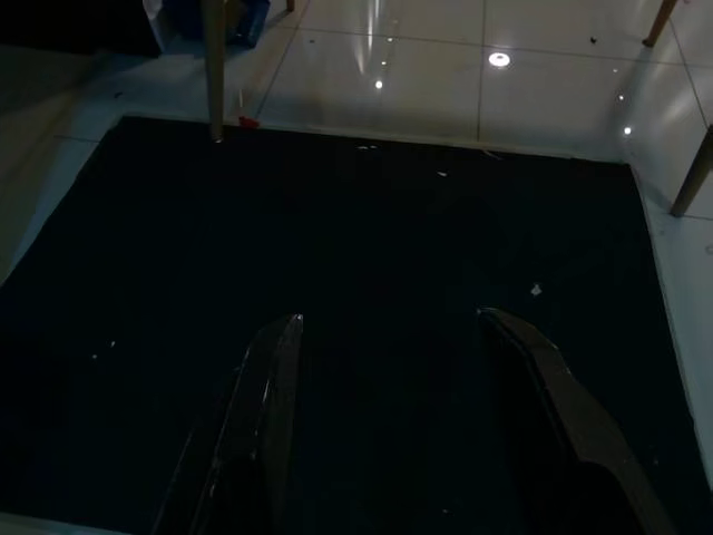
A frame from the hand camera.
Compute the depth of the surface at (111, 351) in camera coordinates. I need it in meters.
About 0.840 m from the camera.
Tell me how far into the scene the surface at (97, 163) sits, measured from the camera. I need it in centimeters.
Roughly 109.5 cm from the viewpoint.
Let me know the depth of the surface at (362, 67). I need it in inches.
50.7 in from the camera.
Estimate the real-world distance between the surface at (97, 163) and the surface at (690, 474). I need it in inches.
Somewhere around 52.9 in.
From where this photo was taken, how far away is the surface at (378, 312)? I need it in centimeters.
About 86.7 cm from the camera.
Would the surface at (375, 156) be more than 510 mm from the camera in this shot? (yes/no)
Yes
